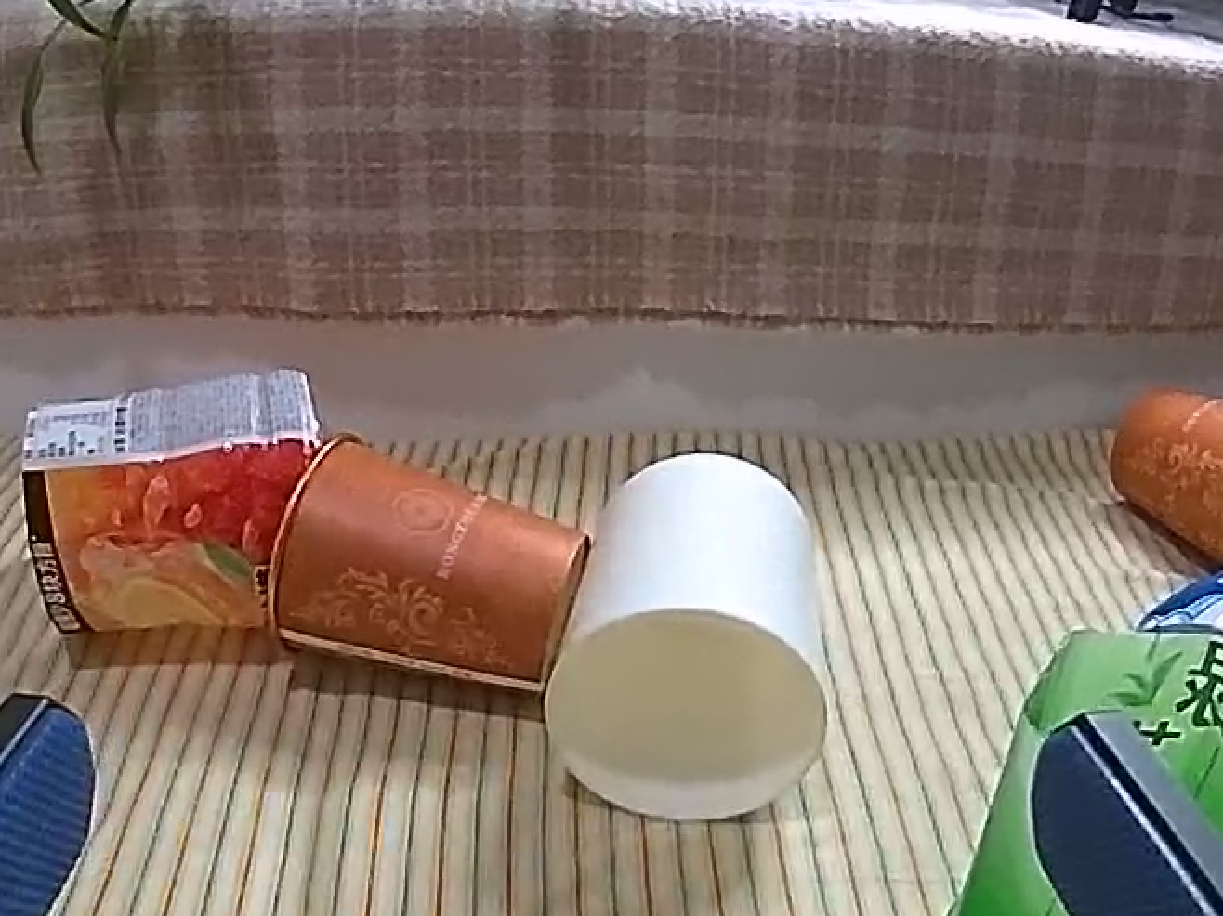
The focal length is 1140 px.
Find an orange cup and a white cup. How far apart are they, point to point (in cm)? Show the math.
Orange cup: at (424, 584), depth: about 32.6 cm
White cup: at (696, 636), depth: about 28.0 cm
Gap across the image: about 7.3 cm
Depth gap = 32.6 - 28.0 = 4.6 cm
Total distance = sqrt(gap across the image^2 + depth gap^2) = sqrt(7.3^2 + 4.6^2) = 8.6 cm
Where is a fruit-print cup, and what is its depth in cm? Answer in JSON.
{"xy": [157, 517], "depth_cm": 33.0}
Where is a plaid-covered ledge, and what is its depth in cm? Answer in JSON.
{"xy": [601, 147], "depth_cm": 44.5}
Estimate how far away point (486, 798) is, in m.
0.31
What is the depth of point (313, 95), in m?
0.43
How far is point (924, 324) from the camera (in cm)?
48.7
